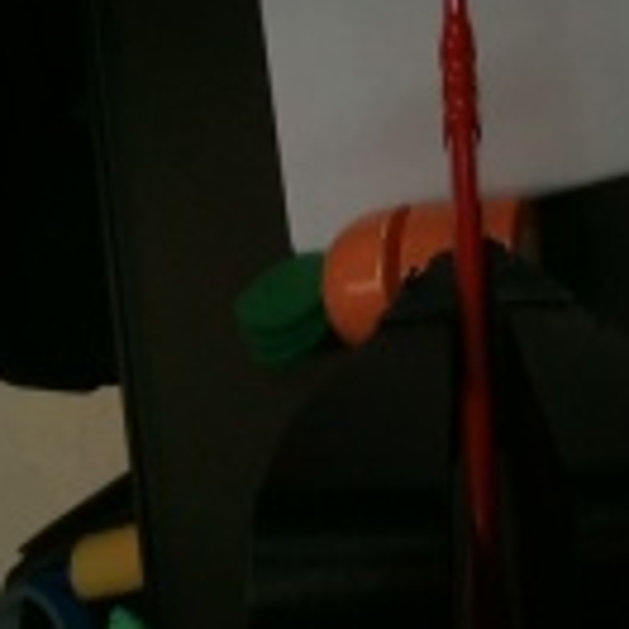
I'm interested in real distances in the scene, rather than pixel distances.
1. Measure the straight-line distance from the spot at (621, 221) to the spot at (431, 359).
The distance is about 15.6 cm.
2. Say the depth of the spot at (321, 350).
Roughly 30.2 cm from the viewpoint.
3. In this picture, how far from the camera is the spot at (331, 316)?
Around 26.3 cm.
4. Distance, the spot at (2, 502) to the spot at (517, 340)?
Around 167.3 cm.
